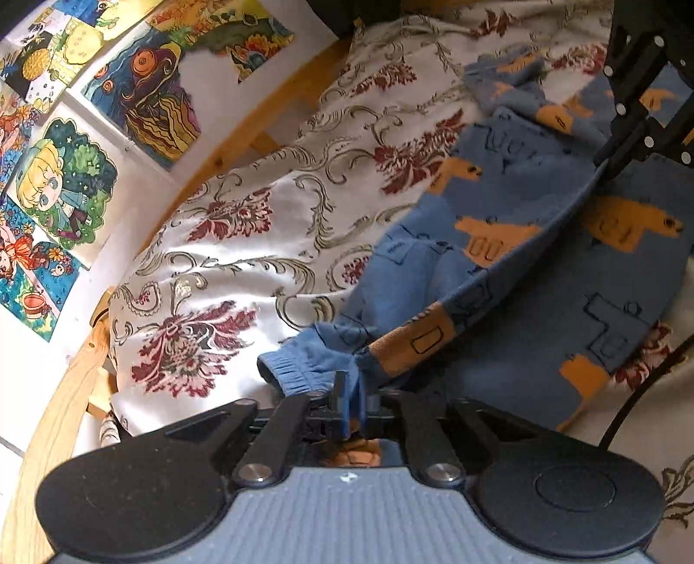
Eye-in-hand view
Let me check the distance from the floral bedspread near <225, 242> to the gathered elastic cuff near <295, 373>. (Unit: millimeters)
318
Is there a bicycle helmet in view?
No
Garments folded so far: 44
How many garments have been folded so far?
44 garments
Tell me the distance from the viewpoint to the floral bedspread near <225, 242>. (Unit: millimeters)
430
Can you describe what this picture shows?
A gripper holds part of a blue garment with orange animal prints, which lies on a cream cover with red flowers, while colorful pictures hang on the white wall behind.
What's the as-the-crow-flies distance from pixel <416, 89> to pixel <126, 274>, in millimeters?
615
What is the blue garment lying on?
A floral patterned cover
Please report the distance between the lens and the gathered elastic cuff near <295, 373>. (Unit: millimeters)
177
